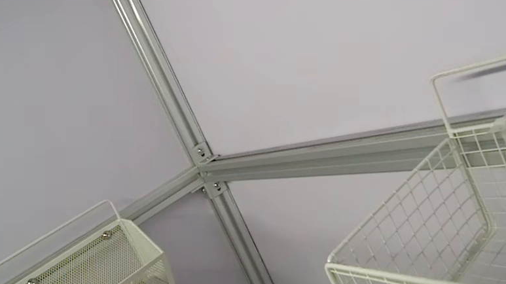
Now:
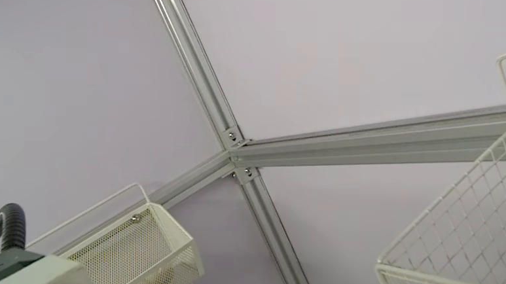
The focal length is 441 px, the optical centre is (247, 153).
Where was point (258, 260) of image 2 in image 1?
[229, 272]
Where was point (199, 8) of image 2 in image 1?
[166, 29]
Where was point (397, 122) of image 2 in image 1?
[352, 135]
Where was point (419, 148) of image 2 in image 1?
[371, 160]
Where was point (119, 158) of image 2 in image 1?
[89, 175]
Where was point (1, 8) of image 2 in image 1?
out of view
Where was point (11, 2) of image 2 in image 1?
out of view
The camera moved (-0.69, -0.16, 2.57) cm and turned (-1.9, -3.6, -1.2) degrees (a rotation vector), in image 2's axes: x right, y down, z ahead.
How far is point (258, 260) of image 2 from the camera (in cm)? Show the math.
In image 1: (229, 272)
Lens distortion: small, but non-square pixels can throw off triangulation
Depth by eye ≈ 76.6 cm
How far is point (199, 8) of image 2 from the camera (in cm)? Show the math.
In image 1: (166, 29)
Lens distortion: small, but non-square pixels can throw off triangulation
Depth by eye ≈ 65.7 cm
